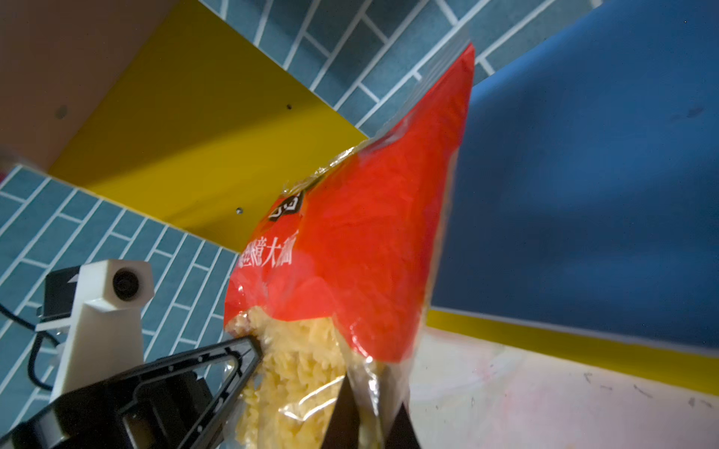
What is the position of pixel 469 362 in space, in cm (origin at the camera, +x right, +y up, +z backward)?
(11.8, -13.6, -28.8)

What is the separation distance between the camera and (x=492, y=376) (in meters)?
0.264

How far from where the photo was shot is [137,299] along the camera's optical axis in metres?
0.167

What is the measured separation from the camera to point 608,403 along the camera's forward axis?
19.3cm

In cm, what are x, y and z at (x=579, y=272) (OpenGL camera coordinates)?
(10.2, -1.7, -12.1)

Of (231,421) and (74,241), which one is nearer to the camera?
(231,421)

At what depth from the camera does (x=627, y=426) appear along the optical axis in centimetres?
18.1

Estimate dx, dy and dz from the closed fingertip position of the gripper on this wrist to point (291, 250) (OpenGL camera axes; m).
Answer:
(-0.031, 0.044, -0.015)

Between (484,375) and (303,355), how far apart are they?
0.235 meters

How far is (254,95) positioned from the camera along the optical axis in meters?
0.270

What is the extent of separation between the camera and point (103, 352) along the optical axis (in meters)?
0.143

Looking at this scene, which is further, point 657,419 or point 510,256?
point 657,419

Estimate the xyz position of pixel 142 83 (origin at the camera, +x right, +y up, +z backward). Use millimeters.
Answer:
(-193, 122, -218)

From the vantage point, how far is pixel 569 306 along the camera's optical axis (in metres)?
0.119

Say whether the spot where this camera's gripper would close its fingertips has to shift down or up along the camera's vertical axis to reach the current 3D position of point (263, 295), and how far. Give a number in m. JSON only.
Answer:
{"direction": "up", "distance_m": 0.020}

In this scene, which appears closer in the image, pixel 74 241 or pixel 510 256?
pixel 510 256

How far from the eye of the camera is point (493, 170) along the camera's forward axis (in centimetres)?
18.6

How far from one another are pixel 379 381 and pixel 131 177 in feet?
0.839

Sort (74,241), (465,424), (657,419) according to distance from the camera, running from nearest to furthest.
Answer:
1. (657,419)
2. (465,424)
3. (74,241)

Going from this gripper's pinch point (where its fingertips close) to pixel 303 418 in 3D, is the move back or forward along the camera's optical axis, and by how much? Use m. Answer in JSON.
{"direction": "forward", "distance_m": 0.021}

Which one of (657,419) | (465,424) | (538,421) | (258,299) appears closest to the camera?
(258,299)

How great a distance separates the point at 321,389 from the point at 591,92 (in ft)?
0.705

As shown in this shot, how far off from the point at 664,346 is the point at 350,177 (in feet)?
0.429

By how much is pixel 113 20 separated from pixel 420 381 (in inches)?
17.06

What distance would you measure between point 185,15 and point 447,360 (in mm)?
440

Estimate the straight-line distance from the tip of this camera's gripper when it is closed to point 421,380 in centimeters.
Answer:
27.4

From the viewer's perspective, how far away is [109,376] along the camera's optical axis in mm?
140
